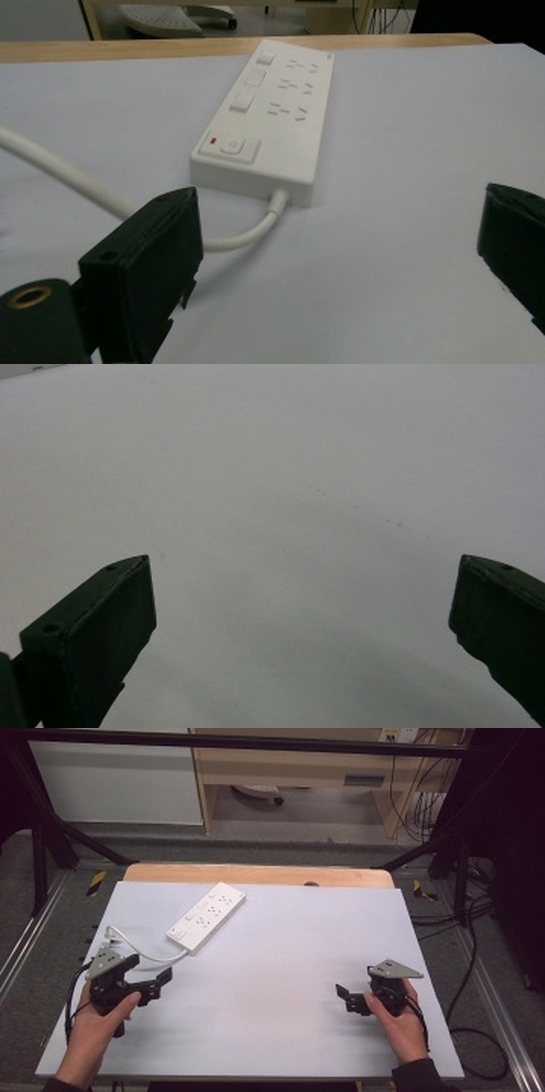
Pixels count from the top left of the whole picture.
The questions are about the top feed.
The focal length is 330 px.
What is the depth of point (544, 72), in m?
0.514
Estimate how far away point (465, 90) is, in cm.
42.0
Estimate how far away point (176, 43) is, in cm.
42.9
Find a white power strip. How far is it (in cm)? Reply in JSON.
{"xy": [268, 117], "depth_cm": 26.3}
